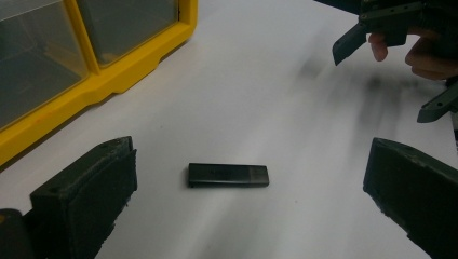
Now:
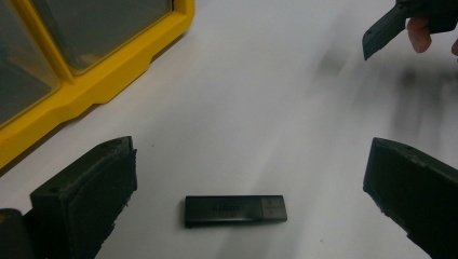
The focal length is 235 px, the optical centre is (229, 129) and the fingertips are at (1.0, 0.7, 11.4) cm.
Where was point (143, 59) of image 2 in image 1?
[153, 59]
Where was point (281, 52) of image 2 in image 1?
[269, 58]
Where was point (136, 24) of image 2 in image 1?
[149, 30]
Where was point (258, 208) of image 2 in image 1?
[246, 175]
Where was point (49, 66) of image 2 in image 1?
[82, 59]
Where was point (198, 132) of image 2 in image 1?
[198, 117]
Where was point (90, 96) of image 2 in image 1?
[110, 86]
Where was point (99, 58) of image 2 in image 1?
[119, 56]
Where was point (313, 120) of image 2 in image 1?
[294, 113]
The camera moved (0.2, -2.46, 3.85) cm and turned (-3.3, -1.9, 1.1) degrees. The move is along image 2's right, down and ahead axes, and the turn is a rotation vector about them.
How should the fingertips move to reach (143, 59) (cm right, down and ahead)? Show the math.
Same point in image 1: (153, 59)
Lens distortion: small
With the camera's turn undone = (153, 59) rotated by (3.3, 1.9, -1.1) degrees = (159, 46)
Parallax in x = 159 − 143 = 16 px
Pixels from centre = 159 − 229 = -70 px
Depth = (focal length × move right − pixels from centre × move ahead) ÷ parallax = (235 × 0.2 − (-70) × 3.85) ÷ 16 = (47 − (-269.5)) ÷ 16 = 316.5 ÷ 16 = 19.8 cm
Right of the camera = (x − centre x) × depth ÷ focal length = (143 − 229) × 19.8 ÷ 235 = -7.2 cm
Down from the camera = (y − centre y) × depth ÷ focal length = (59 − 129) × 19.8 ÷ 235 = -5.9 cm
From the fingertips = (right, down, depth) − fingertips = (-7.2, -5.9, 19.8) − (1.0, 0.7, 11.4) = (-8.2, -6.6, 8.4) cm
Between the fingers? no
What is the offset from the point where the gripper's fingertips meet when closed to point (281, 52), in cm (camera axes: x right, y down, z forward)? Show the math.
Same point in image 1: (269, 58)
Lens distortion: small
With the camera's turn undone = (269, 58) rotated by (3.3, 1.9, -1.1) degrees = (276, 42)
Parallax in y = 42 − 52 = -10 px
Pixels from centre = 42 − 129 = -87 px
Depth = (focal length × move down − pixels from centre × move ahead) ÷ parallax = (235 × (-2.46) − (-87) × 3.85) ÷ (-10) = (-578.1 − (-334.95)) ÷ (-10) = -243.15 ÷ (-10) = 24.3 cm
Right of the camera = (x − centre x) × depth ÷ focal length = (281 − 229) × 24.3 ÷ 235 = 5.4 cm
Down from the camera = (y − centre y) × depth ÷ focal length = (52 − 129) × 24.3 ÷ 235 = -8.0 cm
From the fingertips = (right, down, depth) − fingertips = (5.4, -8.0, 24.3) − (1.0, 0.7, 11.4) = (4.4, -8.7, 12.9) cm
Between the fingers? no
